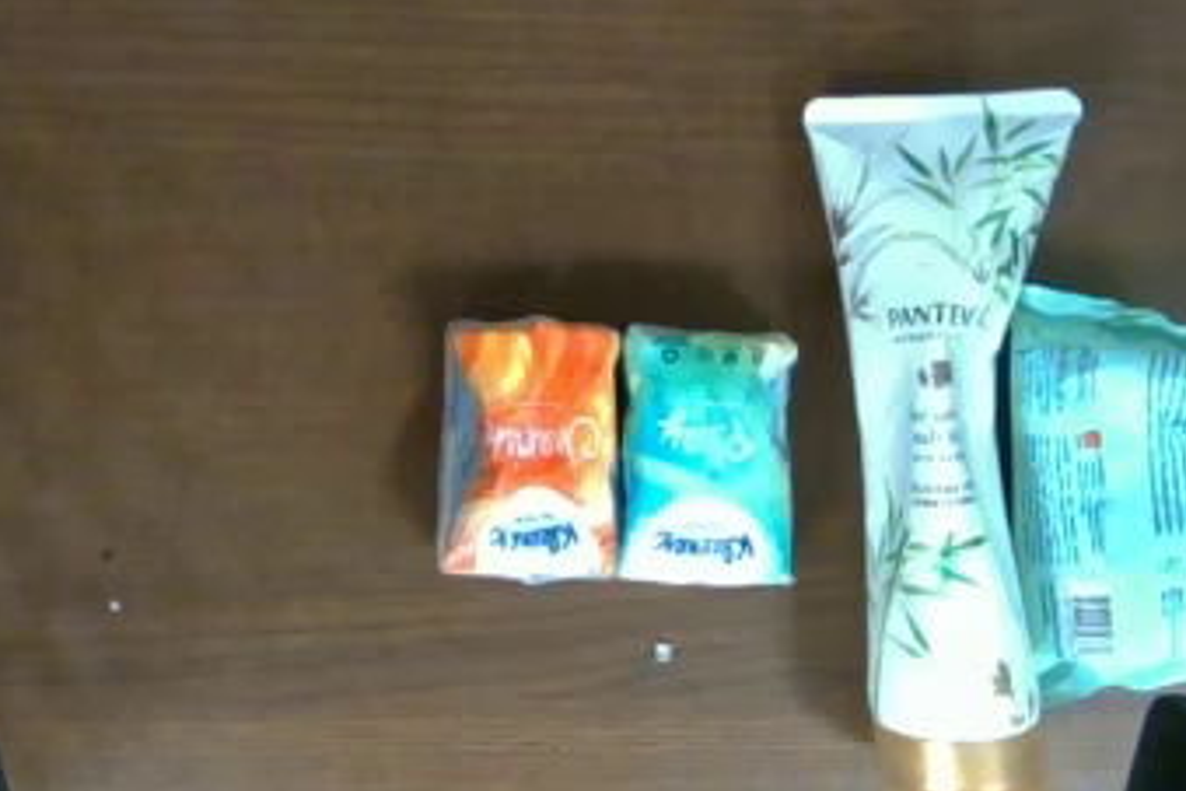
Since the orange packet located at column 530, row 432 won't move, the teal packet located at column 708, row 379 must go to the left in the image to meet it.
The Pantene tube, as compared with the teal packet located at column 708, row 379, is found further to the right in the image.
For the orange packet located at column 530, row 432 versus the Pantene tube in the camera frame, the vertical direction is down.
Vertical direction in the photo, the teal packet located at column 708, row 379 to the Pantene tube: up.
